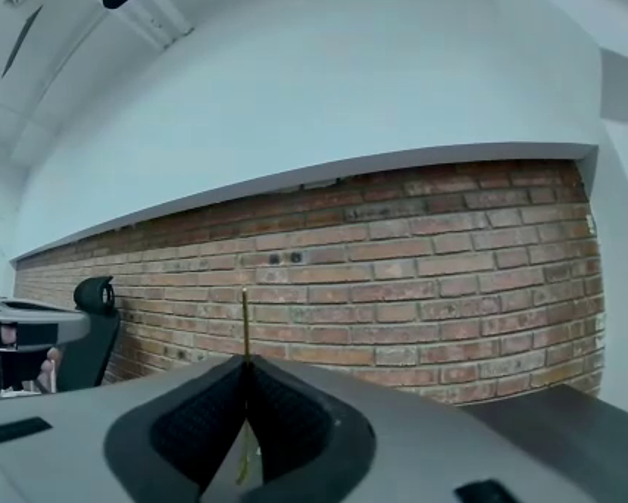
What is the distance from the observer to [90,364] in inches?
20.69

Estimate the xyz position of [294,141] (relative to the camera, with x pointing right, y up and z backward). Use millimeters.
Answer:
(-45, 320, -611)

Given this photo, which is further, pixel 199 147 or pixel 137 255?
pixel 137 255

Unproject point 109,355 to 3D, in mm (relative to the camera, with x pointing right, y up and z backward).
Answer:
(-737, -409, -559)

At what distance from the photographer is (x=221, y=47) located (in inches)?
31.74

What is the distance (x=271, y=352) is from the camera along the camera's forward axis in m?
0.642

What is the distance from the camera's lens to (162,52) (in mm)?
980

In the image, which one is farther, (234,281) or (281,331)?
(234,281)

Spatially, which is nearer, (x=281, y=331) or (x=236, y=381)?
(x=236, y=381)

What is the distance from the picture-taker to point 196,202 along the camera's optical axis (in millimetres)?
710

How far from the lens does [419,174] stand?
0.659 metres

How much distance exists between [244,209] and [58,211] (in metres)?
1.620

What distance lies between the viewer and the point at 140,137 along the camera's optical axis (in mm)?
803

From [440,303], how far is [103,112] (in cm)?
229.5

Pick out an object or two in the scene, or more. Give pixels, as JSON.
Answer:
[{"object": "spoon", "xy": [244, 325]}]

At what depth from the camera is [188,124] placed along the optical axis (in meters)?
0.733

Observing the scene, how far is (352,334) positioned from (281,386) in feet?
1.882

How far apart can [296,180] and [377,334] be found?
1.628 ft
